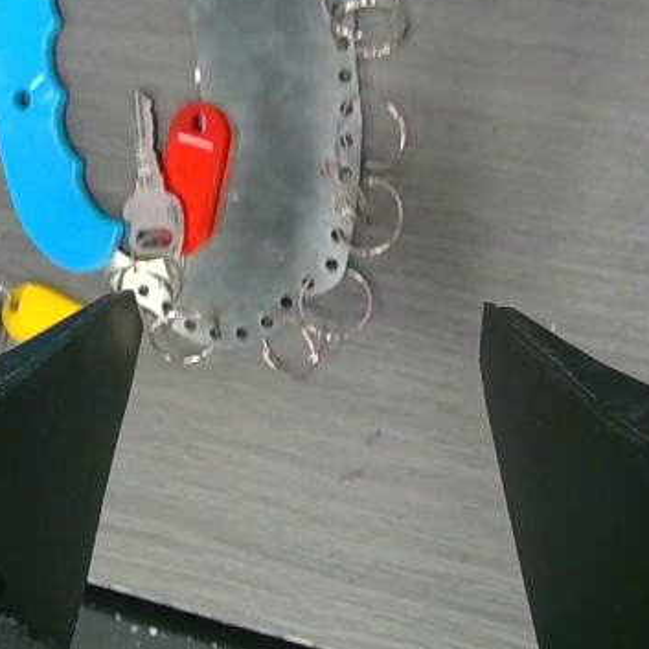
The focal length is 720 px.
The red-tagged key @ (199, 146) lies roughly 9 centimetres from the fingertips.
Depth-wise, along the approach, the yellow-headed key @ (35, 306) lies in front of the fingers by 6 centimetres.
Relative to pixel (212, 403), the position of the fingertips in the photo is higher.
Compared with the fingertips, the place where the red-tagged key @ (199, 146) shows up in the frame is higher.
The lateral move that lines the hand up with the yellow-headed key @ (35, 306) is 9 centimetres to the left.
